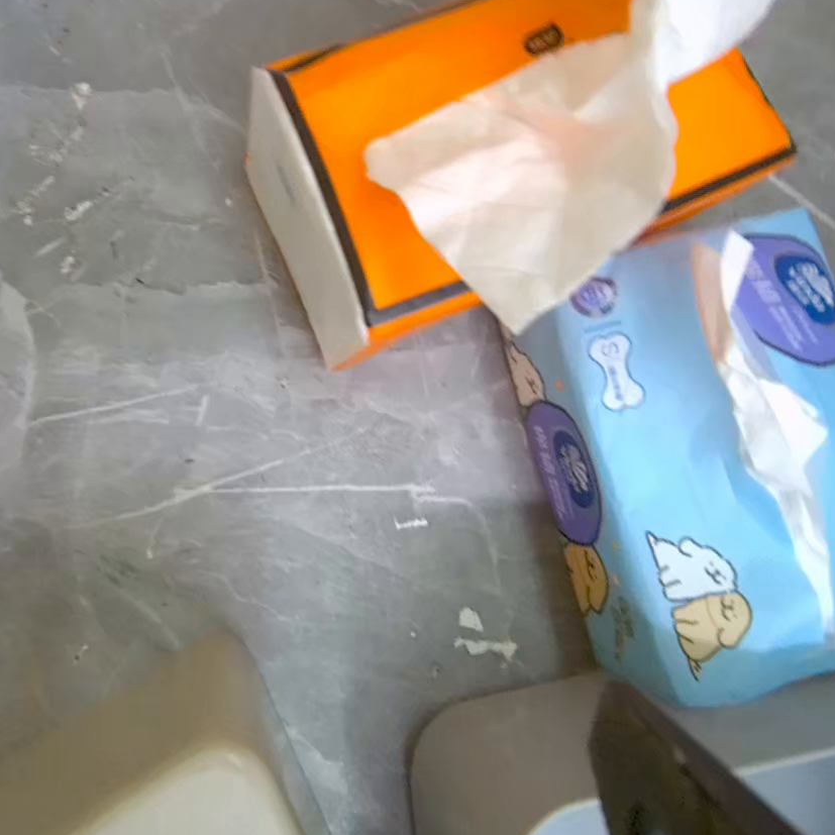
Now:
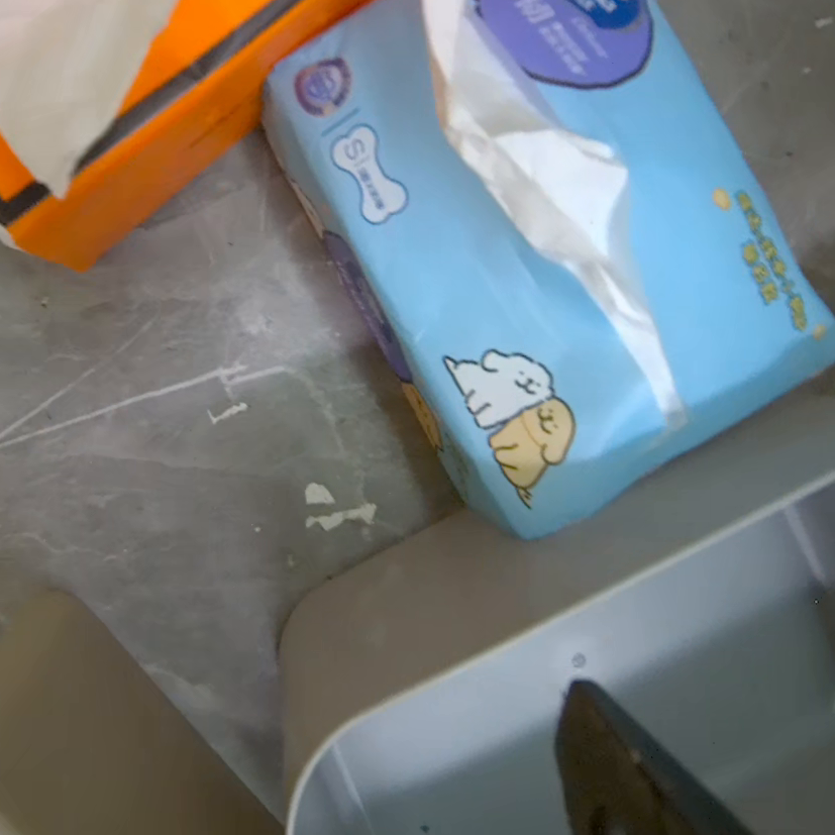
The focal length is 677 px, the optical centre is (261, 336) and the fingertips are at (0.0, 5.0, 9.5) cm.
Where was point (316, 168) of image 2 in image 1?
[569, 353]
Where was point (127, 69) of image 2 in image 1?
[581, 268]
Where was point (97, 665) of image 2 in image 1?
[249, 714]
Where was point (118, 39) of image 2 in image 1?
[561, 242]
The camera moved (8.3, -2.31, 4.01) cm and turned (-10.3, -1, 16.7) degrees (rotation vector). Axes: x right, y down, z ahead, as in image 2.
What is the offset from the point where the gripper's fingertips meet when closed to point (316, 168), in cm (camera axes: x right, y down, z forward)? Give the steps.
In image 1: (569, 353)
Lens distortion: small
Without the rotation = (569, 353) rotated by (10.3, 1, -16.7) degrees = (564, 137)
Shift in x = 564 - 316 = 248 px
Pixels from centre = 564 - 261 = 303 px
Depth = (focal length * move right - pixels from centre * move ahead) / shift = (677 * 8.3 - 303 * 4.01) / 248 = (5619.1 - 1215.03) / 248 = 4404.07 / 248 = 17.8 cm
Right of the camera ~ 1.4 cm
Down from the camera ~ -4.1 cm
From the fingertips = (right, down, depth) - fingertips = (1.4, -4.1, 17.8) - (0.0, 5.0, 9.5) = (1.4, -9.1, 8.3) cm
Would closing now pinch that exact spot? no
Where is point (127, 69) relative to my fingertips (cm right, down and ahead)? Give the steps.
In image 1: (581, 268)
Lens distortion: small
Without the rotation = (581, 268) rotated by (10.3, 1, -16.7) degrees = (558, 44)
Shift in x = 558 - 127 = 431 px
Pixels from centre = 558 - 261 = 297 px
Depth = (focal length * move right - pixels from centre * move ahead) / shift = (677 * 8.3 - 297 * 4.01) / 431 = (5619.1 - 1190.97) / 431 = 4428.13 / 431 = 10.3 cm
Right of the camera ~ -2.0 cm
Down from the camera ~ -3.8 cm
From the fingertips = (right, down, depth) - fingertips = (-2.0, -3.8, 10.3) - (0.0, 5.0, 9.5) = (-2.0, -8.8, 0.8) cm
Would closing now pinch that exact spot? no
